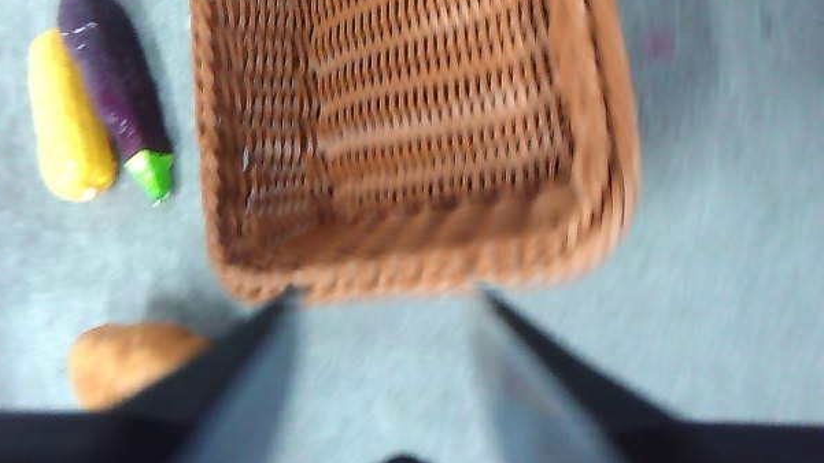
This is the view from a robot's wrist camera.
A graduated filter darkens the photo progressively toward its top edge. Which of the yellow vegetable at (76, 156) or the eggplant at (100, 37) gets darkened more? the eggplant
A crop window starts centred on the image; to move it farther from the eggplant at (100, 37), should it slide right or left? right
Which gripper side, left or right, should face away from the yellow vegetable at (76, 156) for a sideways push, as the camera sees it? right
